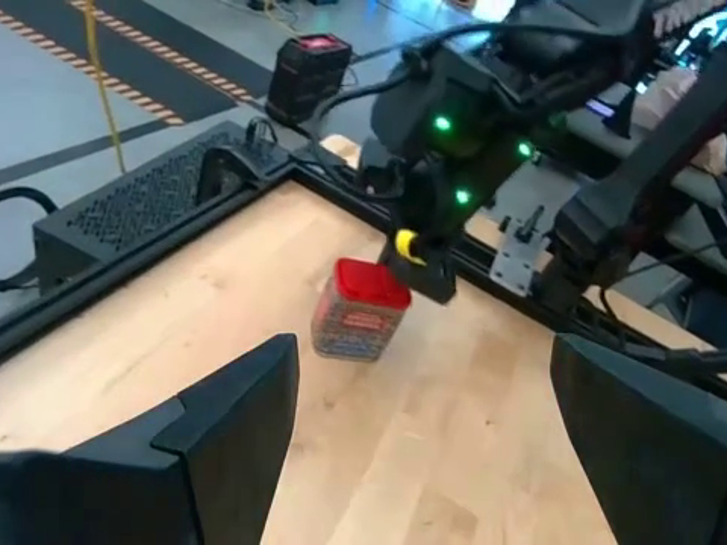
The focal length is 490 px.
**Question:** I need to know which of the point at column 553, row 305 and the point at column 32, row 429 is farther from the camera.
**Answer:** point at column 553, row 305

**Question:** what depth is the point at column 306, row 93 at
I need it in metres. No need to be exact. Number only.
**Answer:** 2.62

**Question:** please estimate depth for the point at column 645, row 457
I need it in metres. No need to be exact. Number only.
**Answer:** 0.07

**Question:** what is distance between the point at column 32, row 429 and the point at column 20, row 256
I need it in metres. No need to be exact. Number only.
**Answer:** 1.34

**Question:** Between the point at column 20, row 256 and the point at column 265, row 215, which is nearer the lens?
**Answer:** point at column 265, row 215

